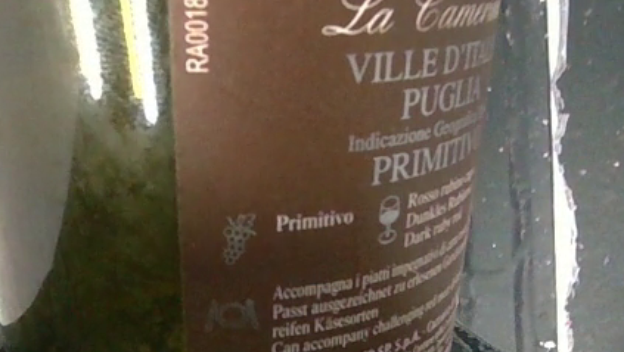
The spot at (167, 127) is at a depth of 2.4 inches.
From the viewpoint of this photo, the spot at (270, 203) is 2.6 inches away.
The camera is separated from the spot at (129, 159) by 2.5 inches.
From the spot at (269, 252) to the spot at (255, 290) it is 0.2 inches.
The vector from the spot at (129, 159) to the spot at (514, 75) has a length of 11.7 inches.
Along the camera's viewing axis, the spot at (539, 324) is 13.2 inches out.
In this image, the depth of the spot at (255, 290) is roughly 2.7 inches.
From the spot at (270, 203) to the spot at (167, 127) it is 0.5 inches.
